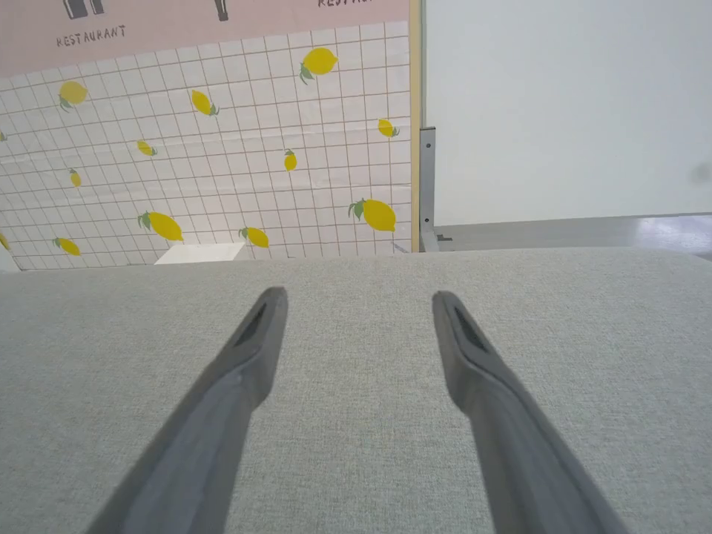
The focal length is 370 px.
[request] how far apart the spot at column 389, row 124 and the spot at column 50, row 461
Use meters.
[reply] 0.789 m
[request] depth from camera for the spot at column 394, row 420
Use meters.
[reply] 0.234 m
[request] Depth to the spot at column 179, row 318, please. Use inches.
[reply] 13.7 in
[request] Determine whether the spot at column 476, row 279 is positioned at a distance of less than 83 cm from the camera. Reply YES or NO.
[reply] YES
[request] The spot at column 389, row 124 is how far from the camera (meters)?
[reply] 0.815 m
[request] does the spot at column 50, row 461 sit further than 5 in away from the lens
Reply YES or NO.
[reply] YES
